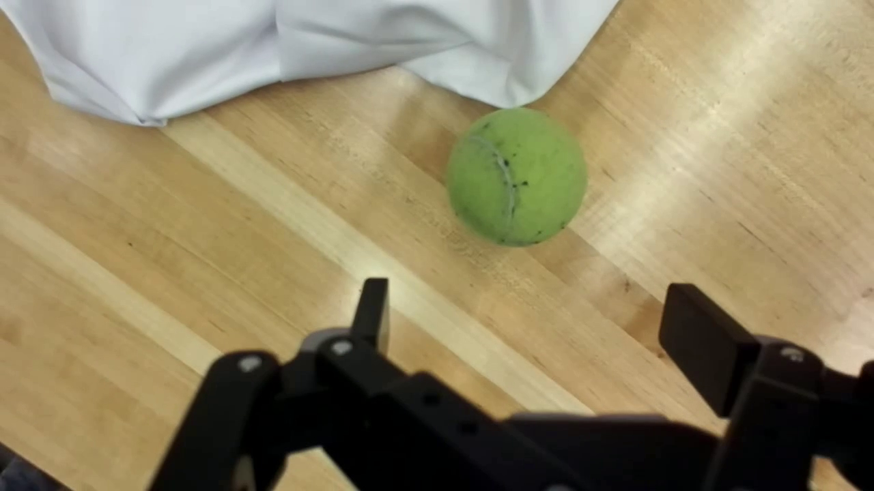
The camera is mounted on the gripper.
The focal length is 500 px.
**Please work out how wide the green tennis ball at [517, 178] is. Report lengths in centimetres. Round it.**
I'd put it at 6 centimetres.

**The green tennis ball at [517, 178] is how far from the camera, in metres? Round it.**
The green tennis ball at [517, 178] sits about 0.20 metres away.

